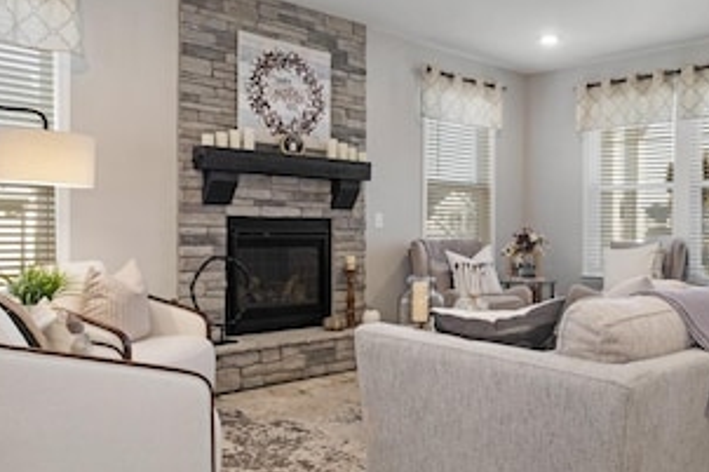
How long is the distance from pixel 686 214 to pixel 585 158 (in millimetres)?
1199

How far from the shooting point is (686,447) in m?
1.64

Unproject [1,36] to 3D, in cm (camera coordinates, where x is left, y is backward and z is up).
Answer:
(187, -408, 109)

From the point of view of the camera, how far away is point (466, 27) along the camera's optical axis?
5.46 meters

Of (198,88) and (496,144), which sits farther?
(496,144)

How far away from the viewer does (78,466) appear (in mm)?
2201

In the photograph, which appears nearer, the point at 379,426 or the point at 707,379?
the point at 707,379

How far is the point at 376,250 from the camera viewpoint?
576 centimetres

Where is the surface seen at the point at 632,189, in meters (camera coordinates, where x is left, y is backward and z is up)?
(-2.64, -5.94, 0.44)

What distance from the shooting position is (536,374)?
5.26ft

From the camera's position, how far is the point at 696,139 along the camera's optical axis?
17.9 ft

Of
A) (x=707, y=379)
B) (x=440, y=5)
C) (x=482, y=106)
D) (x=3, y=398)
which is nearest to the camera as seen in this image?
(x=707, y=379)

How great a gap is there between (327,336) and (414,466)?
2968mm

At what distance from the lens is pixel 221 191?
189 inches

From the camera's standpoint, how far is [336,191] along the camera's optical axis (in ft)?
17.6

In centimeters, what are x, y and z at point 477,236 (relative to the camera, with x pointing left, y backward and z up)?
(-125, -653, 0)

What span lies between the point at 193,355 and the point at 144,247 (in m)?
1.31

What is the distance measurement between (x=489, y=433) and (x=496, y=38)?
15.3ft

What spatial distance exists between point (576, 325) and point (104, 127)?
3.60 metres

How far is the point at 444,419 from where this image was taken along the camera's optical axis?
6.20 ft

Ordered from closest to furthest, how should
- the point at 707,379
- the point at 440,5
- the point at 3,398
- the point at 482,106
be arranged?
the point at 707,379 < the point at 3,398 < the point at 440,5 < the point at 482,106

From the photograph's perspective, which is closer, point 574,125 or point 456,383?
point 456,383

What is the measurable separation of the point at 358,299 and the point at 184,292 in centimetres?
134
